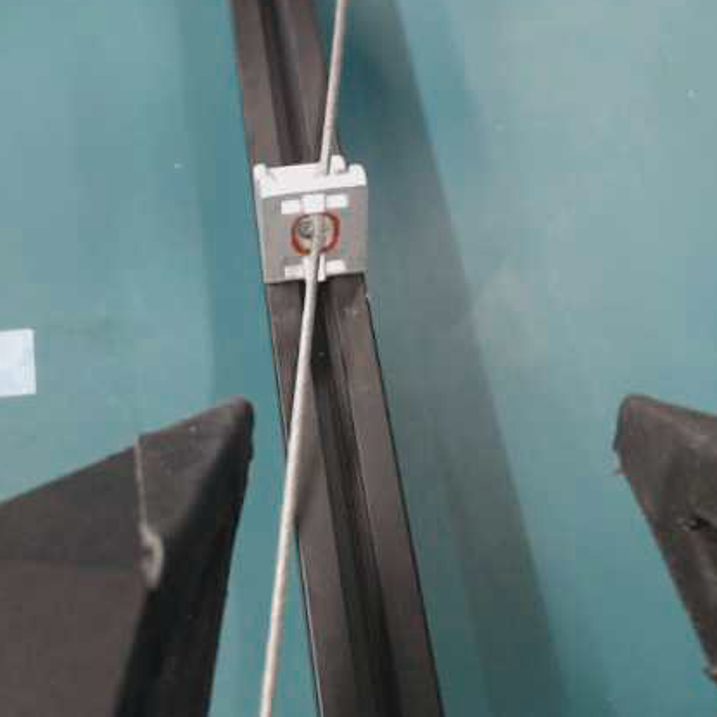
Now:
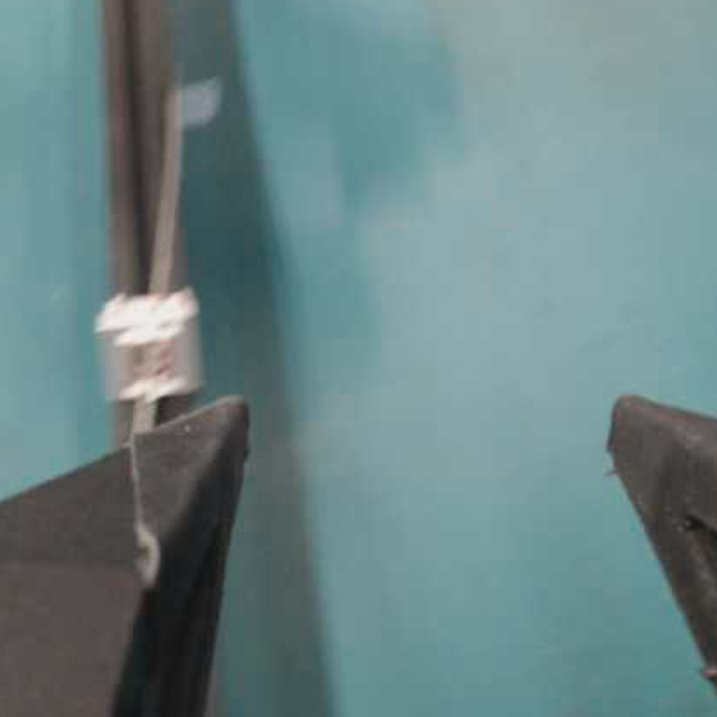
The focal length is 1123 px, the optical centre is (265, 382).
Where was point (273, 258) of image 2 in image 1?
[422, 118]
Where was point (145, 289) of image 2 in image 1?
[297, 154]
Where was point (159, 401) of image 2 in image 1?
[325, 282]
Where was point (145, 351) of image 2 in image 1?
[313, 222]
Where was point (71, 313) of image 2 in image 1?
[197, 187]
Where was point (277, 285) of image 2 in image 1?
[428, 150]
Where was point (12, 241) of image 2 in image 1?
[125, 108]
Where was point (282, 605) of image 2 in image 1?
[462, 513]
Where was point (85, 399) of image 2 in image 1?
[220, 284]
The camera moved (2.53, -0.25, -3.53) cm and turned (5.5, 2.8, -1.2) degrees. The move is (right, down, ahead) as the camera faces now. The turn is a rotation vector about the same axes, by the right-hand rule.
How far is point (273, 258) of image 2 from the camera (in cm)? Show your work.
In image 1: (422, 118)
Lens distortion: small
With the camera's turn undone = (422, 118) rotated by (-5.5, -2.8, 1.2) degrees = (368, 233)
Parallax in x = 368 - 273 = 95 px
Pixels from centre = 368 - 265 = 103 px
Depth = (focal length × move right - pixels from centre × move ahead) / parallax = (1123 × 2.53 - 103 × (-3.53)) / 95 = (2841.19 - (-363.59)) / 95 = 3204.78 / 95 = 33.7 cm
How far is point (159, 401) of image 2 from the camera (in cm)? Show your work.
In image 1: (325, 282)
Lens distortion: small
With the camera's turn undone = (325, 282) rotated by (-5.5, -2.8, 1.2) degrees = (271, 391)
Parallax in x = 271 - 159 = 112 px
Pixels from centre = 271 - 265 = 6 px
Depth = (focal length × move right - pixels from centre × move ahead) / parallax = (1123 × 2.53 - 6 × (-3.53)) / 112 = (2841.19 - (-21.18)) / 112 = 2862.37 / 112 = 25.6 cm
